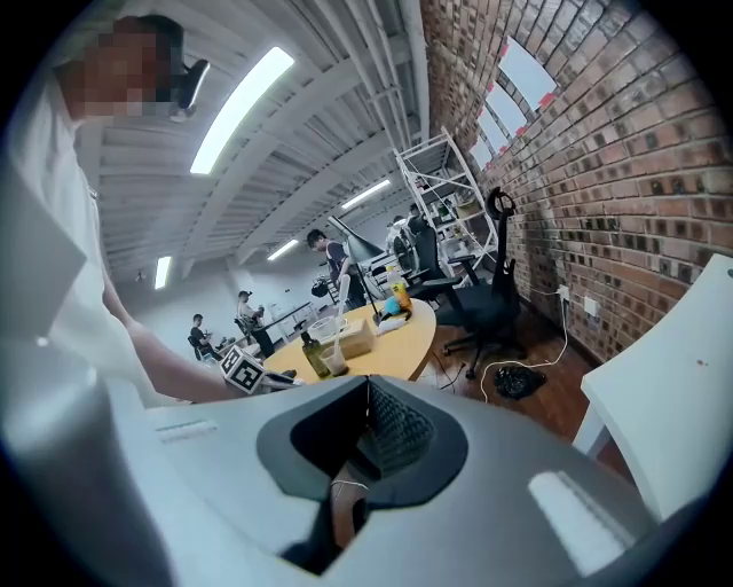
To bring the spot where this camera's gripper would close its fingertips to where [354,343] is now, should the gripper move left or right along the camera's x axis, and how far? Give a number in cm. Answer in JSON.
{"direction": "left", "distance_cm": 3.9}

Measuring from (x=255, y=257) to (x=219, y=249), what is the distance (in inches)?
48.70

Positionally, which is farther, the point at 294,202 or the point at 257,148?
the point at 294,202

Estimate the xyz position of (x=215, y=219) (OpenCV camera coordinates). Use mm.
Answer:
(-2570, -1201, 2208)

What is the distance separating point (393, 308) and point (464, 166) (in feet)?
5.745

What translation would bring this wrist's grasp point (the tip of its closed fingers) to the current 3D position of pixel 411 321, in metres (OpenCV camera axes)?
(0.166, 0.061, 0.519)

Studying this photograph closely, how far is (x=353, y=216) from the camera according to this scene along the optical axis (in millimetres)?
4487

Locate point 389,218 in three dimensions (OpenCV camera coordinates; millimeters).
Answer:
(563, -1945, 4396)

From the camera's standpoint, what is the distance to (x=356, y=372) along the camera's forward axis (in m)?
0.463

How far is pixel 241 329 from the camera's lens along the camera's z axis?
9.955 feet

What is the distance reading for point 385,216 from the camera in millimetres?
4413

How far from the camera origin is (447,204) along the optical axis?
71.00 inches

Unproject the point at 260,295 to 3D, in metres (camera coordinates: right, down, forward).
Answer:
(-3.149, 0.122, 4.531)

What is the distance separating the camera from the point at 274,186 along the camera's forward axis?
107.02 inches

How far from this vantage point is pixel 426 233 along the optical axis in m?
1.769

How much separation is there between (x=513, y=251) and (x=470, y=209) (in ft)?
1.994

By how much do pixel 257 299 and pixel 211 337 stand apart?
1605 millimetres

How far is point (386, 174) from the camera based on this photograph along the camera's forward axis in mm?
3836

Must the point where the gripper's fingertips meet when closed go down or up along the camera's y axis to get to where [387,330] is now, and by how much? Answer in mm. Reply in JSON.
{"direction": "down", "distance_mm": 95}

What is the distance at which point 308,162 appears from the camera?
8.389ft

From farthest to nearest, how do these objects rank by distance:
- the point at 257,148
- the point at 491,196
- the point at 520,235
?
the point at 257,148
the point at 520,235
the point at 491,196

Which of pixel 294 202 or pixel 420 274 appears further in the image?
pixel 294 202

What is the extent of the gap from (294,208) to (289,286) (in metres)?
2.518

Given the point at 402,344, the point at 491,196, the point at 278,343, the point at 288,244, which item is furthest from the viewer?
the point at 288,244

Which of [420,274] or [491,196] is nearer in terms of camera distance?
[491,196]

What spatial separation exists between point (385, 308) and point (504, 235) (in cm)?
70.3

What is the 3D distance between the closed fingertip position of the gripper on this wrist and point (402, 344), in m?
0.422
